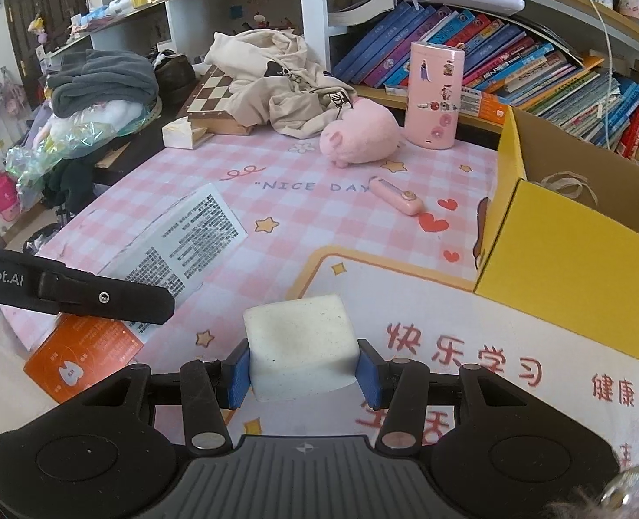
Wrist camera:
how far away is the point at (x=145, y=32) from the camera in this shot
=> 828 mm
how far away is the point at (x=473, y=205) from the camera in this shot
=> 356 mm
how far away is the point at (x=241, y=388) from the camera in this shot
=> 106 mm
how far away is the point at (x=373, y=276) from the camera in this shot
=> 281 mm
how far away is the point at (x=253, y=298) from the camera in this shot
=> 266 mm
